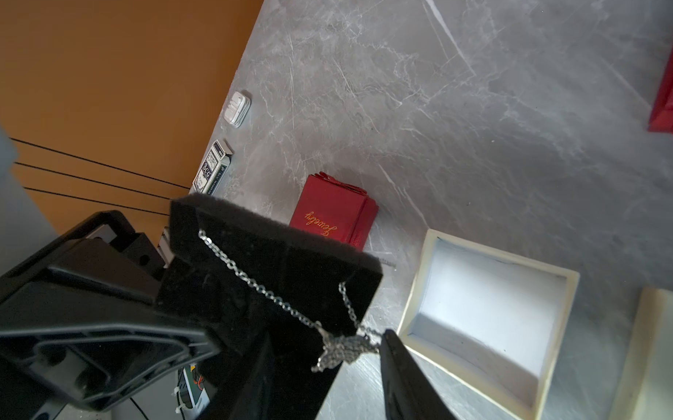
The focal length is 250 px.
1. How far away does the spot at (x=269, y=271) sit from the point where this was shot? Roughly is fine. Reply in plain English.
Roughly 8 cm.
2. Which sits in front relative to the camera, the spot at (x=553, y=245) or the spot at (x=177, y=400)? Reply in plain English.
The spot at (x=553, y=245) is closer.
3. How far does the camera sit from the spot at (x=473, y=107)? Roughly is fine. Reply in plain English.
23 cm.
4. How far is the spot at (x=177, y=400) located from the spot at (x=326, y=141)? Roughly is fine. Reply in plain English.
approx 43 cm
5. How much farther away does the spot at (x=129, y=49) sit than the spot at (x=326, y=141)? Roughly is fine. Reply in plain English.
11 cm, approximately.
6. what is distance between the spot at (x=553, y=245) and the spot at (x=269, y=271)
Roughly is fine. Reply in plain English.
roughly 20 cm
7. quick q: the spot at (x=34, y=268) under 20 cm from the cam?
Yes.
